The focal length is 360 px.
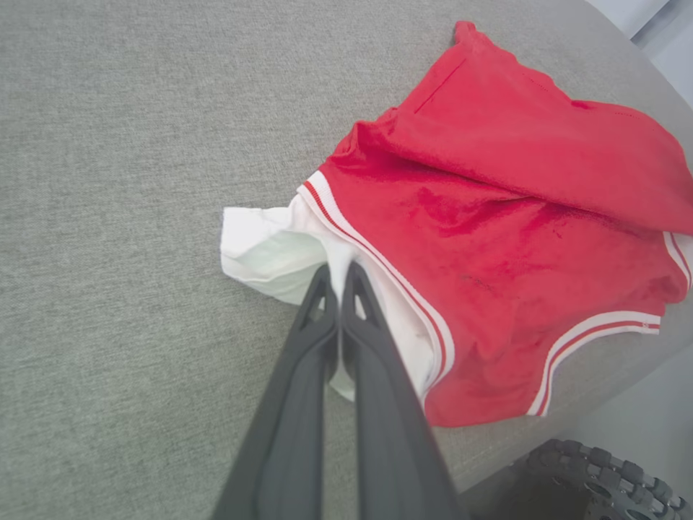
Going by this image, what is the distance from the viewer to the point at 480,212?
23.2 cm

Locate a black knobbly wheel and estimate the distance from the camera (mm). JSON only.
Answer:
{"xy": [600, 477], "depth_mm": 412}

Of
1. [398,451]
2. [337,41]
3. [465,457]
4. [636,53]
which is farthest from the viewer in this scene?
[636,53]

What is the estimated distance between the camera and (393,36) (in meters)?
0.288

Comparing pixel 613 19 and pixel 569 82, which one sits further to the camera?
pixel 613 19

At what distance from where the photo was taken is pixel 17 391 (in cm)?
13.9

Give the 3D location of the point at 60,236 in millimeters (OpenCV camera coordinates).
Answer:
(-131, -11, 160)

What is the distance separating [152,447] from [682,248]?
41.2 centimetres

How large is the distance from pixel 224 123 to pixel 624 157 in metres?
0.295

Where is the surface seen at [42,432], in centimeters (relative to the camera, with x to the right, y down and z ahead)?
(-12.0, 6.8, 13.8)

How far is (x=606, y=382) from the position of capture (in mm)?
249

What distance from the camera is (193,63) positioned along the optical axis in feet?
0.712

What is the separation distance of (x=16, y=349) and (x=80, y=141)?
104 millimetres

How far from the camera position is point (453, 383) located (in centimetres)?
18.8

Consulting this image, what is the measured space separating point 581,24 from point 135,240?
582 mm

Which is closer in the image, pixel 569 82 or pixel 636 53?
pixel 569 82

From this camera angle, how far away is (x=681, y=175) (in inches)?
11.17

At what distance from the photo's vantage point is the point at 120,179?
17.6 cm
